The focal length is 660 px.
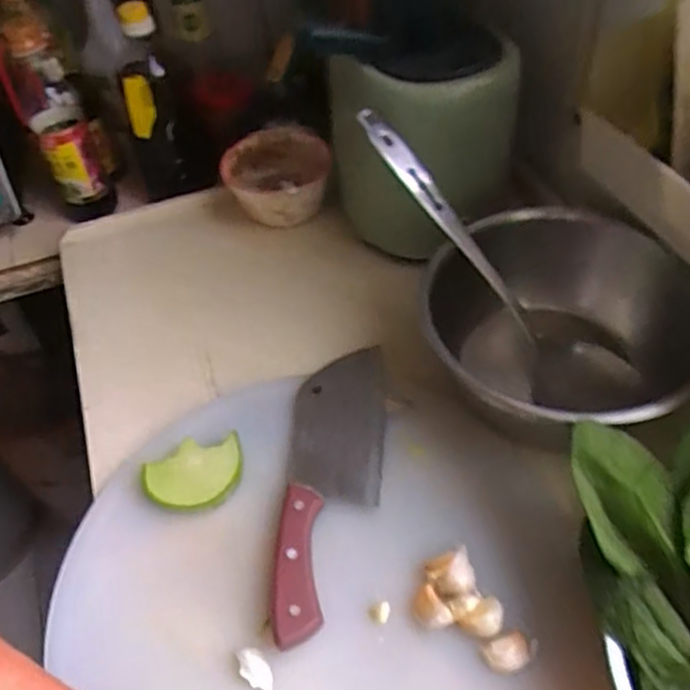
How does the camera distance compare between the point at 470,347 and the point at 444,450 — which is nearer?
the point at 444,450

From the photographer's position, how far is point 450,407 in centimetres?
57.4

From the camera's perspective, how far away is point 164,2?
0.776 m

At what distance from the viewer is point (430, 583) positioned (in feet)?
1.536

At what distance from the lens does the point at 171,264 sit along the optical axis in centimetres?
73.2

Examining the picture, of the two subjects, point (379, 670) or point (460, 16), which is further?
point (460, 16)

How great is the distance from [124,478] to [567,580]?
357mm

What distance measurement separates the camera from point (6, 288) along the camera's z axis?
2.710ft

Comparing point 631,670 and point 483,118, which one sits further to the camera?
point 483,118

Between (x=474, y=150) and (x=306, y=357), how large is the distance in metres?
0.260

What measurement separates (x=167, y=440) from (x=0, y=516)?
77.6 cm

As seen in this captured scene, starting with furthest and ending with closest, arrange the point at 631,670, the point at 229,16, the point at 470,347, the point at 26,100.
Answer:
the point at 229,16 → the point at 26,100 → the point at 470,347 → the point at 631,670

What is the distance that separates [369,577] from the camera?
0.481 m

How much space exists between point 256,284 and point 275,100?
0.931 feet

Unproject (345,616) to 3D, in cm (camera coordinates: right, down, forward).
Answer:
(0.0, 19.1, 46.7)

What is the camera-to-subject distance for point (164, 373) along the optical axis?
0.642 m

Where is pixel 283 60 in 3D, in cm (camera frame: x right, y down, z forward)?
(-7.7, -35.5, 82.6)

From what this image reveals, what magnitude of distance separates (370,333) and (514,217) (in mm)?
167

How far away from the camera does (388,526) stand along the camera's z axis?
1.662 ft

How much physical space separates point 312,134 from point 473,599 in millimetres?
534

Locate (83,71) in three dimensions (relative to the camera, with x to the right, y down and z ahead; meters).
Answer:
(-0.334, -0.350, 0.846)

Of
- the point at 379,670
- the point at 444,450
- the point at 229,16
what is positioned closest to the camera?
the point at 379,670

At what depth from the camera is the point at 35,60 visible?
2.501 ft
